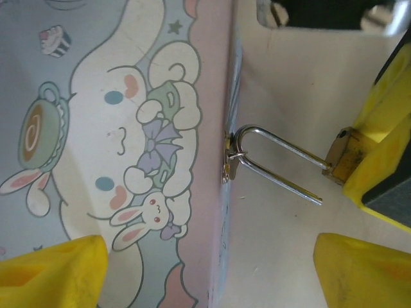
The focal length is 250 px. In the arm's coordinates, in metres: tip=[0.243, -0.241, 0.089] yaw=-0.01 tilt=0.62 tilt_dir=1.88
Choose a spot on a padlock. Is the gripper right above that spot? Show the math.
Padlock: pixel (343, 156)
Going straight down, the gripper lands at: (210, 246)
Error right in the picture ≈ 0.060 m
Error up in the picture ≈ 0.036 m
Picture right, in the arm's axes = (cos(yaw), sin(yaw)) = (cos(-0.01), sin(-0.01)) = (1.000, -0.010)
Picture up, in the arm's axes = (-sin(yaw), cos(yaw)) = (0.010, 1.000)
Move = error right × picture right + error up × picture up = 0.060 × (1.000, -0.010) + 0.036 × (0.010, 1.000) = (0.060, 0.035) m
New position = tip + move = (0.243, -0.241) + (0.060, 0.035) = (0.303, -0.206) m
Distance to move = √(0.060² + 0.035²) = 0.069 m
Lined up (within 0.02 m)? 0.069 ≥ 0.02, so no
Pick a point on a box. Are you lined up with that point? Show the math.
Box: pixel (96, 127)
Going straight down, the gripper lands at: (210, 246)
Error right in the picture ≈ -0.039 m
Error up in the picture ≈ 0.045 m
Picture right, in the arm's axes = (cos(yaw), sin(yaw)) = (cos(-0.01), sin(-0.01)) = (1.000, -0.010)
Picture up, in the arm's axes = (-sin(yaw), cos(yaw)) = (0.010, 1.000)
Move = error right × picture right + error up × picture up = -0.039 × (1.000, -0.010) + 0.045 × (0.010, 1.000) = (-0.039, 0.045) m
New position = tip + move = (0.243, -0.241) + (-0.039, 0.045) = (0.204, -0.196) m
Distance to move = √((-0.039)² + 0.045²) = 0.060 m
Lined up (within 0.02 m)? 0.060 ≥ 0.02, so no
